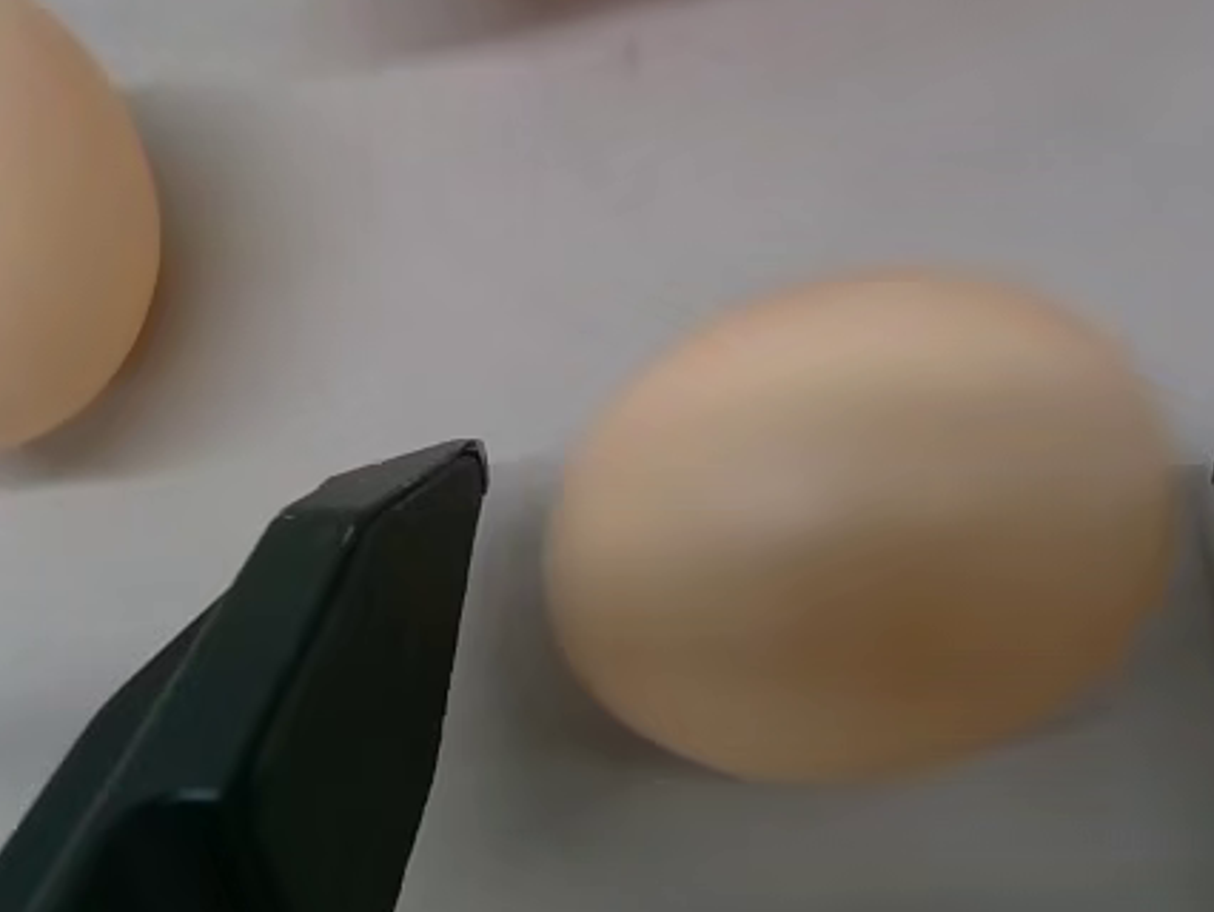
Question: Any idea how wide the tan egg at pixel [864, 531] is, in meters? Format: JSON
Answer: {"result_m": 0.045}

